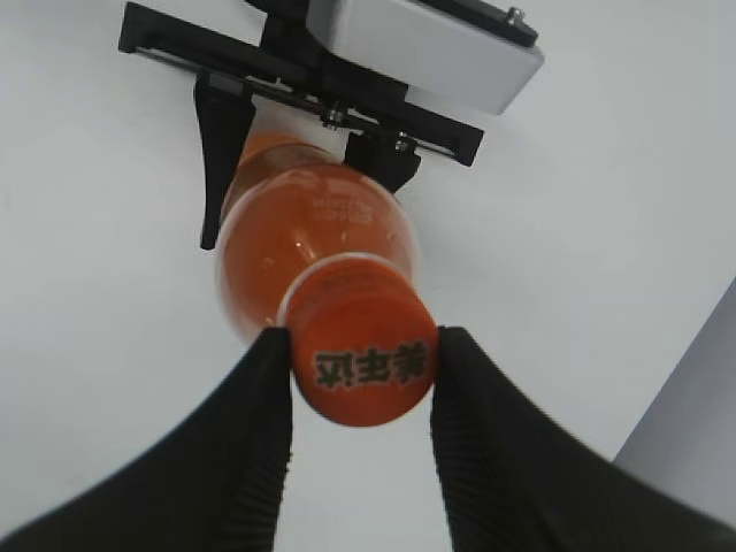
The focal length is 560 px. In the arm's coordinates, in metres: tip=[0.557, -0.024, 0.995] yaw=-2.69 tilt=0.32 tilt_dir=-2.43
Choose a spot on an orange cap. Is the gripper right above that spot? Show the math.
Orange cap: at (363, 332)
Where the gripper would land: (365, 373)
Error right in the image ≈ -0.004 m
Error up in the image ≈ 0.015 m
Image right, in the arm's axes = (cos(yaw), sin(yaw)) = (cos(-2.69), sin(-2.69)) = (-0.900, -0.436)
Image up, in the arm's axes = (-sin(yaw), cos(yaw)) = (0.436, -0.900)
Move = error right · image right + error up · image up = -0.004 · (-0.900, -0.436) + 0.015 · (0.436, -0.900) = (0.010, -0.012) m
Goal = tip + move = (0.557, -0.024) + (0.010, -0.012) = (0.567, -0.036) m
Length of the move = √(0.010² + (-0.012)²) = 0.016 m
Lined up (within 0.02 m)? 0.016 < 0.02, so yes
